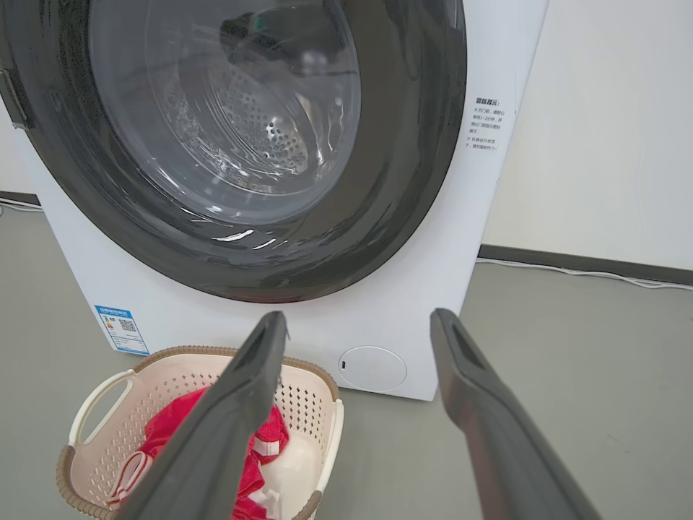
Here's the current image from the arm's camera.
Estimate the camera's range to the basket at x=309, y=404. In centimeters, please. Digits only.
51

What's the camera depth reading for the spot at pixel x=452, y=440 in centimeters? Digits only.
54

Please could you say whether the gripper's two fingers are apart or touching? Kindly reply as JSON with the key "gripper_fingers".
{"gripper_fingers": "apart"}

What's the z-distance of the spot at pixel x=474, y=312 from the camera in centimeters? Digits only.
81

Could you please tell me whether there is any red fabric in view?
Yes, there is.

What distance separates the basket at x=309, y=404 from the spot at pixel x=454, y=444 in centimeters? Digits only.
24

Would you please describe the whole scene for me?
A white front-loading washing machine with a large dark round door stands on a grey floor against a pale wall. In front of it is a light-coloured laundry basket with some red fabric inside. Two dark gripper fingers reach in from the bottom of the view.

